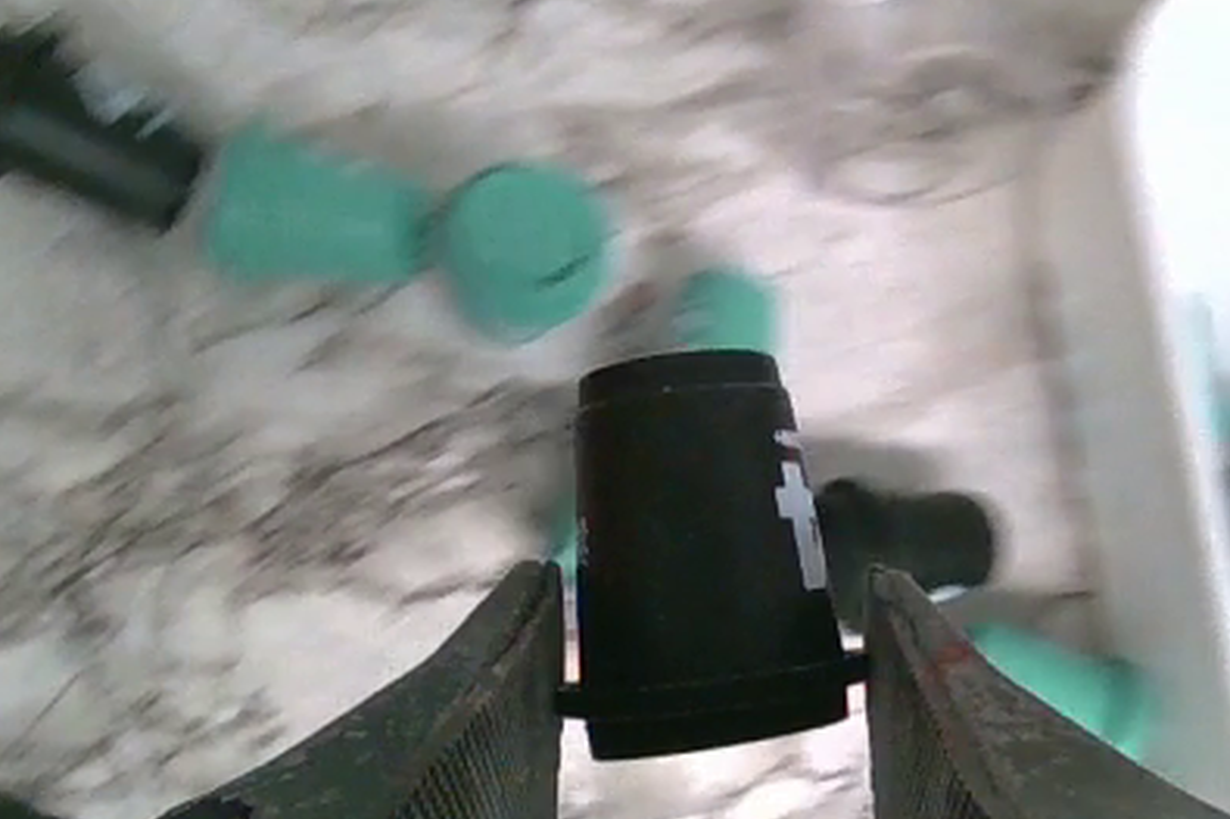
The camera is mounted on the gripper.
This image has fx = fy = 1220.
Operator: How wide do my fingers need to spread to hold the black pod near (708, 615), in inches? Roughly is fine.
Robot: ~1 inch
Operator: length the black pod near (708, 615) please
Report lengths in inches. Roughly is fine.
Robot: ~2 inches
